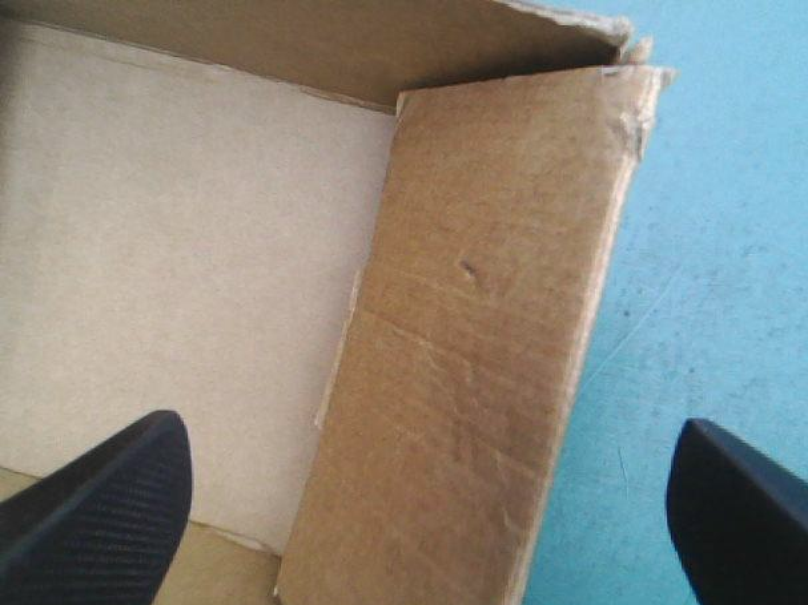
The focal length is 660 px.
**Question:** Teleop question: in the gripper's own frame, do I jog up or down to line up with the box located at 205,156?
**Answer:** Up

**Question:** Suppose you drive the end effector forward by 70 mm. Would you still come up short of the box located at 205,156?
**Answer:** Yes

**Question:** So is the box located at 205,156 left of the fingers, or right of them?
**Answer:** Left

